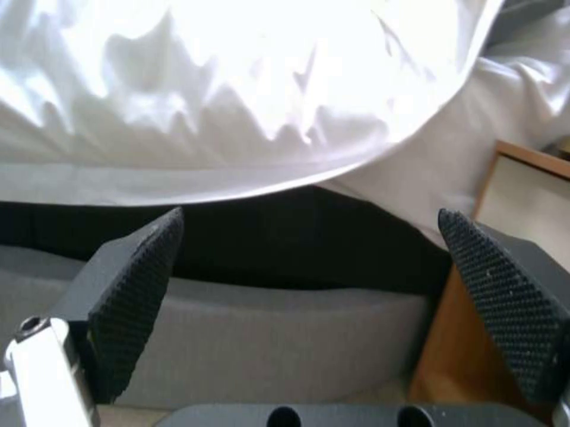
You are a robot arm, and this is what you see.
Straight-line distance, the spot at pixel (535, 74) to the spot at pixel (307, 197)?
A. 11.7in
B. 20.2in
A. 11.7in
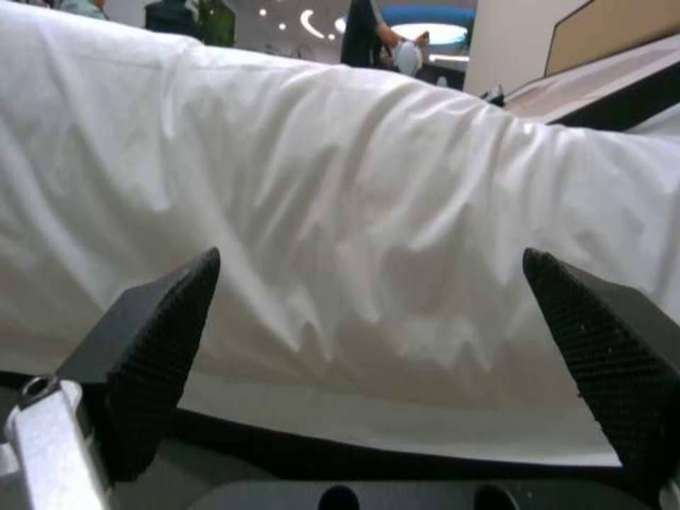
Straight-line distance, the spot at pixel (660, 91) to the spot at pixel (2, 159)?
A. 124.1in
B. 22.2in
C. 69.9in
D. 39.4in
B. 22.2in
